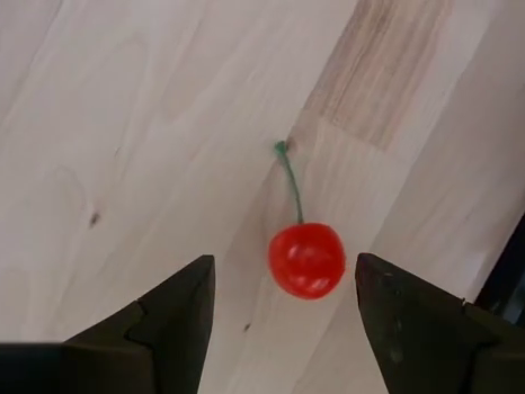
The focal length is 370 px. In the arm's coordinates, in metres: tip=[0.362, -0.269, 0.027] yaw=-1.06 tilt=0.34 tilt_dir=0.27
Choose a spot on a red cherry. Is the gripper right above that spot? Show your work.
Red cherry: at (308, 261)
Where the gripper would land: (270, 262)
Error right in the image ≈ 0.011 m
Error up in the image ≈ 0.001 m
Image right, in the arm's axes = (cos(yaw), sin(yaw)) = (cos(-1.06), sin(-1.06)) = (0.489, -0.872)
Image up, in the arm's axes = (-sin(yaw), cos(yaw)) = (0.872, 0.489)
Move = error right × image right + error up × image up = 0.011 × (0.489, -0.872) + 0.001 × (0.872, 0.489) = (0.006, -0.009) m
Target = tip + move = (0.362, -0.269) + (0.006, -0.009) = (0.368, -0.278) m
Length of the move = √(0.006² + (-0.009)²) = 0.011 m
Lined up (within 0.02 m)? 0.011 < 0.02, so yes
